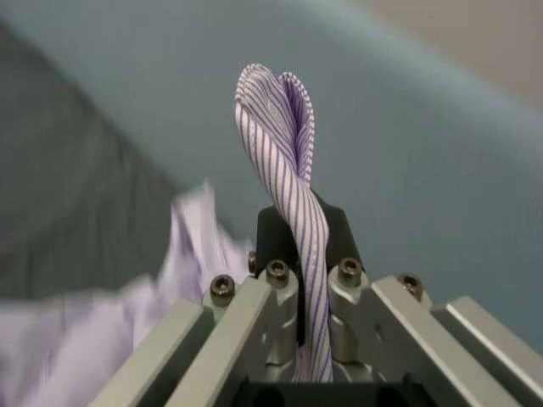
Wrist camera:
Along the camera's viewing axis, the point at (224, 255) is 0.38 meters out.
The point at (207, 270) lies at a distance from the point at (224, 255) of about 0.03 meters.
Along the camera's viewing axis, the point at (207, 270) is 0.35 meters out.
